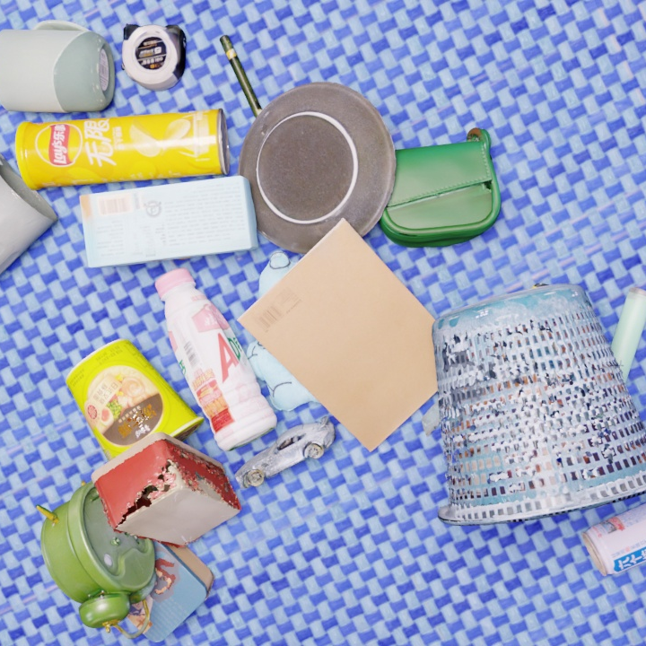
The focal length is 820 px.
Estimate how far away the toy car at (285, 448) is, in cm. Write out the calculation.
Edge pixels: (235, 476), (335, 429)
True span across the view: about 11.9 cm
Span in the image = sqrt((335 - 235)^2 + (476 - 429)^2) = 110 px
Depth = focal length * true span / span in the image = 820 * 11.9 / 110 = 88.7 cm
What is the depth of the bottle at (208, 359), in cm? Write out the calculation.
Edge pixels: (168, 271), (252, 440)
True span across the view: about 20.0 cm
Span in the image = sqrt((252 - 168)^2 + (440 - 271)^2) = 189 px
Depth = focal length * true span / span in the image = 820 * 20.0 / 189 = 86.8 cm
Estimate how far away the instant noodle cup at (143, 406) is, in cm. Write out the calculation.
Edge pixels: (122, 338), (181, 439)
True span across the view: about 12.4 cm
Span in the image = sqrt((181 - 122)^2 + (439 - 338)^2) = 117 px
Depth = focal length * true span / span in the image = 820 * 12.4 / 117 = 86.9 cm
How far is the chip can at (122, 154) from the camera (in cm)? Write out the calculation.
Edge pixels: (14, 156), (227, 141)
True span across the view: about 22.4 cm
Span in the image = sqrt((227 - 14)^2 + (156 - 141)^2) = 214 px
Depth = focal length * true span / span in the image = 820 * 22.4 / 214 = 85.8 cm
